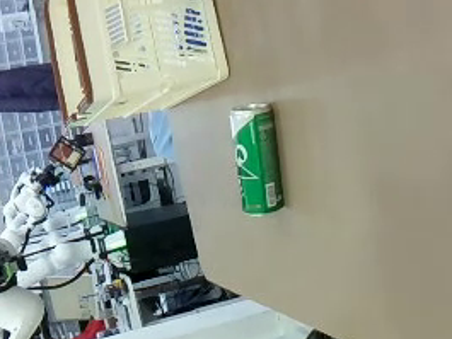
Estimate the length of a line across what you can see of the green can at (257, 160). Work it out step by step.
Actual size ≈ 13.3 cm
Opposite edges: (250, 104), (265, 214)
Apparent size = √((265 - 250)² + (214 - 104)²) = 111 px
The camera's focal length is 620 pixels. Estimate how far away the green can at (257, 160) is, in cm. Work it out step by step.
Distance = focal length × actual size / apparent size = 620 × 13.3 / 111 = 74.3 cm
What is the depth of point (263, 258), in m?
0.861
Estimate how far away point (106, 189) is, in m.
3.362
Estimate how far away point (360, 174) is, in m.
0.561
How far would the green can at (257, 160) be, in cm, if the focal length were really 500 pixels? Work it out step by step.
Distance = focal length × actual size / apparent size = 500 × 13.3 / 111 = 59.9 cm
